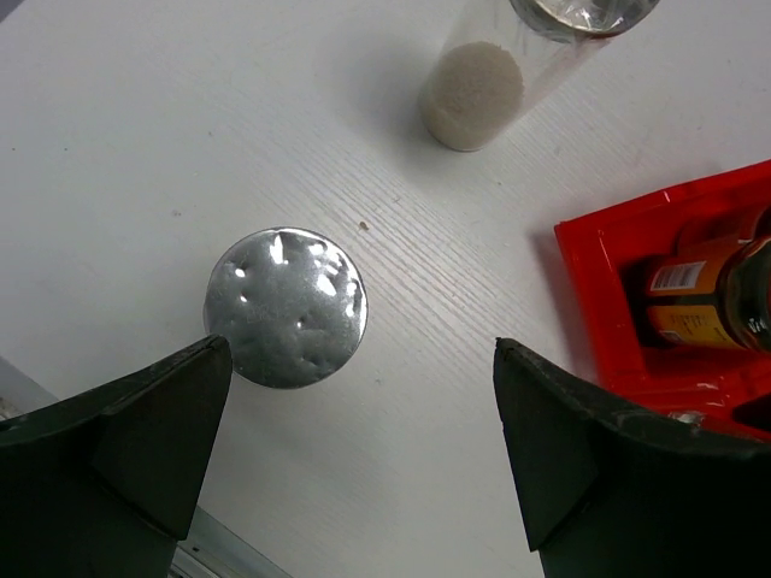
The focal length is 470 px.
[INFO] remaining end effector advance to the red divided bin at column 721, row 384 (centimeters): 4.9
[INFO] the red divided bin left-right relation to gripper: right
